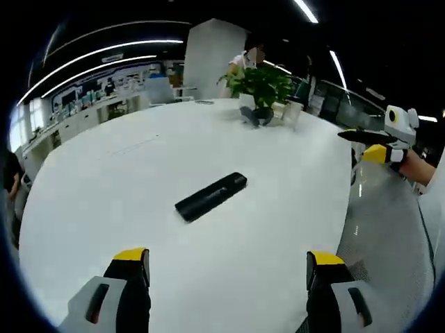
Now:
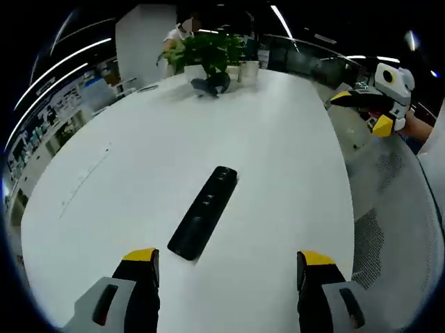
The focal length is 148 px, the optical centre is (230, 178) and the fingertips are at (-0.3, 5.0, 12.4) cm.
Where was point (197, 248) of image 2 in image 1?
[194, 216]
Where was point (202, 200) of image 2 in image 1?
[214, 187]
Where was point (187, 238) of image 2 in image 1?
[190, 206]
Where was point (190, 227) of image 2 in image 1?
[198, 201]
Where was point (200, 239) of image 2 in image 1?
[198, 212]
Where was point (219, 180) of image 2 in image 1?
[232, 181]
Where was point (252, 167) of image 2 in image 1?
[263, 181]
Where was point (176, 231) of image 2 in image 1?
[186, 199]
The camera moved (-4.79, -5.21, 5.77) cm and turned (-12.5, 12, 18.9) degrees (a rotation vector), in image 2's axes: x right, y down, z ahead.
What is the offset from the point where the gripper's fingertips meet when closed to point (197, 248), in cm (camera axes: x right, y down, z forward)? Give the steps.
Match in image 1: (194, 216)
Lens distortion: too large to triangulate
Estimated depth ~ 16.5 cm
Right of the camera ~ -4.1 cm
Down from the camera ~ 8.8 cm
From the fingertips = (right, down, depth) - fingertips = (-4.1, 8.8, 16.5) - (-0.3, 5.0, 12.4) = (-3.8, 3.8, 4.1) cm
If I closed now, would that point be between the fingertips? no
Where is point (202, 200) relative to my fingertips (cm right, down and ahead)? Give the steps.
Match in image 1: (214, 187)
Lens distortion: small
Corrected for the turn = (214, 187) rotated by (12.5, -12, -18.9) degrees = (180, 165)
Shift in y = 165 - 200 = -35 px
Pixels from centre = 165 - 178 = -13 px
Depth = (focal length * move down - pixels from centre * move ahead) / shift = (148 * (-5.21) - (-13) * 5.77) / (-35) = (-771.08 - (-75.01)) / (-35) = -696.07 / (-35) = 19.9 cm
Right of the camera = (x - centre x) * depth / focal length = (202 - 230) * 19.9 / 148 = -3.8 cm
Down from the camera = (y - centre y) * depth / focal length = (200 - 178) * 19.9 / 148 = 3.0 cm
From the fingertips = (right, down, depth) - fingertips = (-3.8, 3.0, 19.9) - (-0.3, 5.0, 12.4) = (-3.5, -2.0, 7.5) cm
If I closed now, would that point be between the fingertips? no
